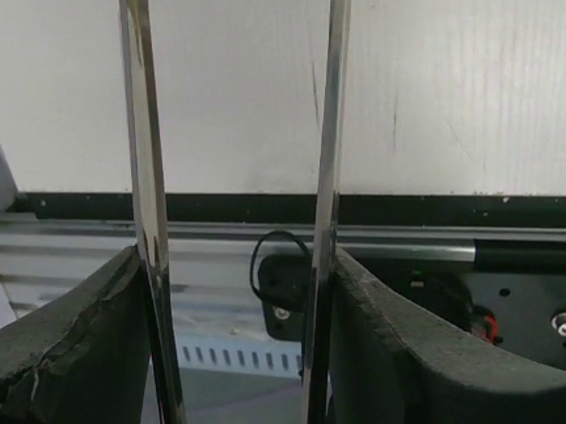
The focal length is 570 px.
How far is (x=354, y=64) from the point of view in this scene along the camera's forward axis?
0.941 ft

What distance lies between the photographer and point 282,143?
12.61 inches

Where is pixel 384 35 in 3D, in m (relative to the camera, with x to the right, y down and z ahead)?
(0.049, -0.086, 0.276)

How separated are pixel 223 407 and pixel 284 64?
0.995ft

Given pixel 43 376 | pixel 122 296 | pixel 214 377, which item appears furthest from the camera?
pixel 214 377

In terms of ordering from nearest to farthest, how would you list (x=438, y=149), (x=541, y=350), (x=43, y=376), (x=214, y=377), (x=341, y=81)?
1. (x=43, y=376)
2. (x=341, y=81)
3. (x=438, y=149)
4. (x=541, y=350)
5. (x=214, y=377)

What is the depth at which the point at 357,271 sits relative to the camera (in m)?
0.120

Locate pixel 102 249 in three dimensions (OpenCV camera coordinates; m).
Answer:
(-0.127, 0.026, 0.393)

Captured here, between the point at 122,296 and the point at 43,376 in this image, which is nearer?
the point at 43,376

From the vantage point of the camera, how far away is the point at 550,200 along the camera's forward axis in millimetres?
315

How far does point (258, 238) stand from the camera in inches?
14.26

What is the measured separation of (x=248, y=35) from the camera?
0.287 m

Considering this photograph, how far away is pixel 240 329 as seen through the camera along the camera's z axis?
0.413 m

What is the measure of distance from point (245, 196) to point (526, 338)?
0.195 m

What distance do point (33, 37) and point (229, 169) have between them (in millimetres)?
135

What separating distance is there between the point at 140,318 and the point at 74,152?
0.254 metres

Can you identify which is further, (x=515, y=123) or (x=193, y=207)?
(x=193, y=207)

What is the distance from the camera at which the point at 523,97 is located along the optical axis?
283 mm

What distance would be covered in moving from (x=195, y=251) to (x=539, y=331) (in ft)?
0.721

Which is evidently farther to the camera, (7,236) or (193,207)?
(7,236)

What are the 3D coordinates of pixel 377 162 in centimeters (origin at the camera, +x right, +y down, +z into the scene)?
(5.2, -2.7, 31.8)

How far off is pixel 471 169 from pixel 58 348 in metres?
0.270

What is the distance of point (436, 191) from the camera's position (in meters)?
0.322
